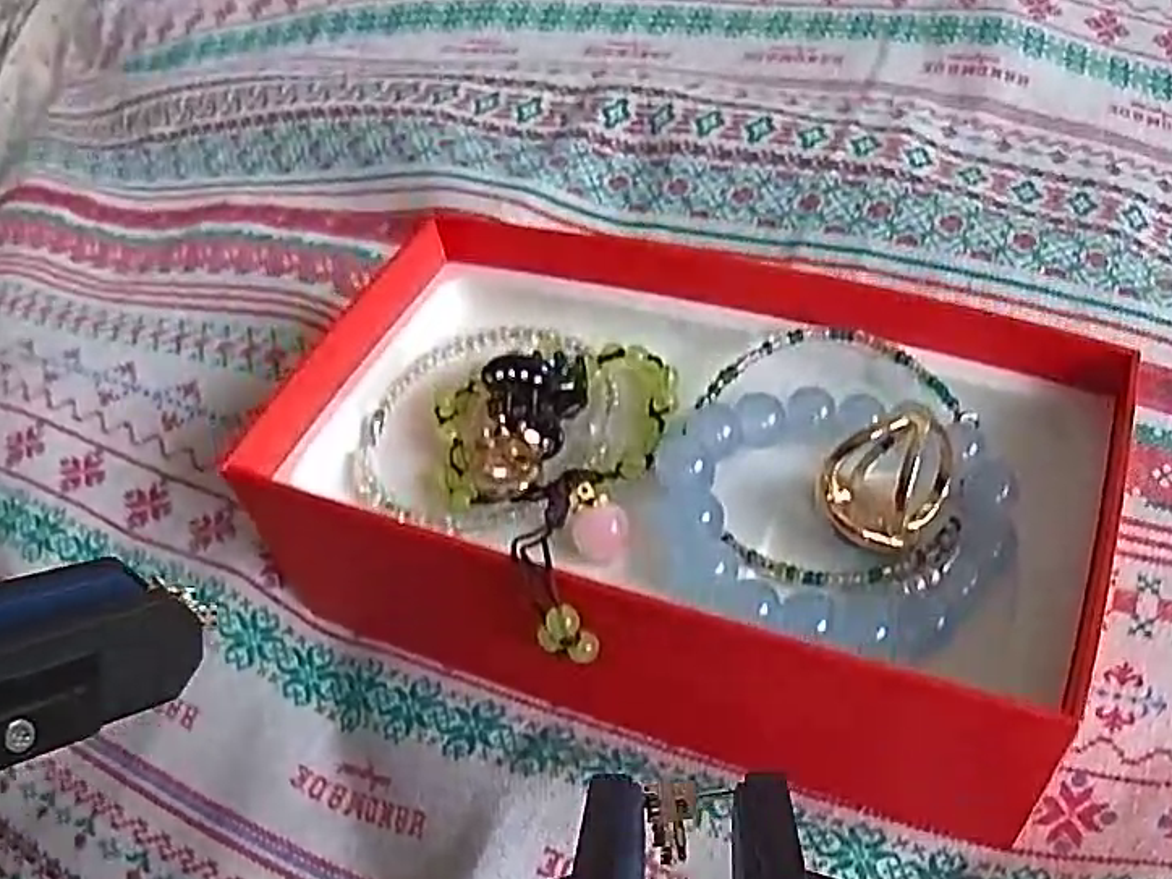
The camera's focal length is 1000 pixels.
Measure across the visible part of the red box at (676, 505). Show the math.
Real span ≈ 11.1 cm
Edge pixels: (613, 727), (748, 257)
Apparent span = √((748 - 613)² + (727 - 257)²) = 489 px
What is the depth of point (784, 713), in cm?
18.0
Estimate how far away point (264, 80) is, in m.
0.38
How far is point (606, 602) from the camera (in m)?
0.17
